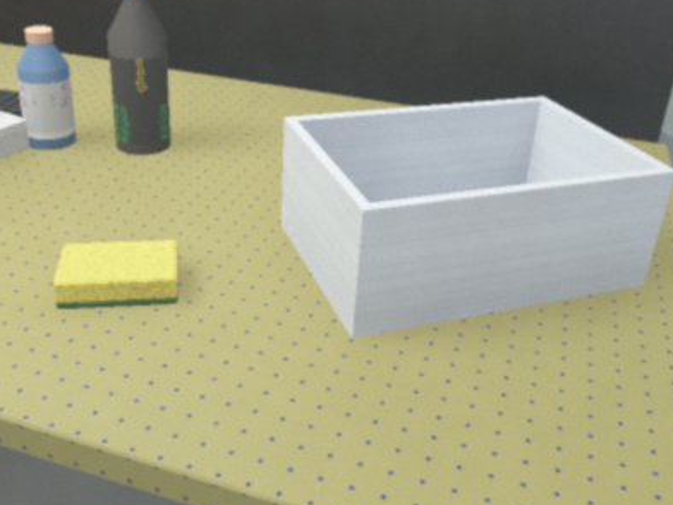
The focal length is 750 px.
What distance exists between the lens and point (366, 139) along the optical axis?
30.07 inches

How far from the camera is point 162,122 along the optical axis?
914mm

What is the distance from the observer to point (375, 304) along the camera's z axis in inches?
24.49

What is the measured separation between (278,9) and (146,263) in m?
0.747

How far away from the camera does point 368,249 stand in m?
0.591

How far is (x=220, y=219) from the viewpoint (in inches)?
31.21

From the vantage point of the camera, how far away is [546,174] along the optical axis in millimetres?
830

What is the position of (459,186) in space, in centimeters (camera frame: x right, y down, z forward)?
(13.7, -7.4, 83.7)

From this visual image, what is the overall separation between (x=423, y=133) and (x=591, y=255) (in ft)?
0.697

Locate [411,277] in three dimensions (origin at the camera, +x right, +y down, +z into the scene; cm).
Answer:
(6.1, 2.0, 62.1)

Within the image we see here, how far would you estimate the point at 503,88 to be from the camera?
4.011 feet

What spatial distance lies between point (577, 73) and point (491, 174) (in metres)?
0.437

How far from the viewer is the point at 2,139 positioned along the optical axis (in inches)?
34.69
